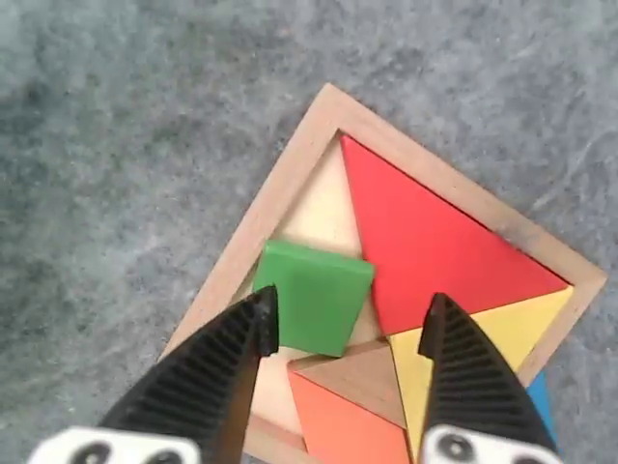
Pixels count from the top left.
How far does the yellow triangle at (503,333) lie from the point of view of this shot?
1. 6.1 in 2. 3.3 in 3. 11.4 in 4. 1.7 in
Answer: 1.
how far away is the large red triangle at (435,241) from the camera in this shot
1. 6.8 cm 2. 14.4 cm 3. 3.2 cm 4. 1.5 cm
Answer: 2.
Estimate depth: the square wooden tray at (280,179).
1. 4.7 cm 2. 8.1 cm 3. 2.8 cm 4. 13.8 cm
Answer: 4.
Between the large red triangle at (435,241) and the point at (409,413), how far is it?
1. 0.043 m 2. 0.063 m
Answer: 2.
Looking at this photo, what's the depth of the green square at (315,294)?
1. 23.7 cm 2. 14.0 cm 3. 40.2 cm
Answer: 2.
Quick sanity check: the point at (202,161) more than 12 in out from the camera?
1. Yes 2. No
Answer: 2.
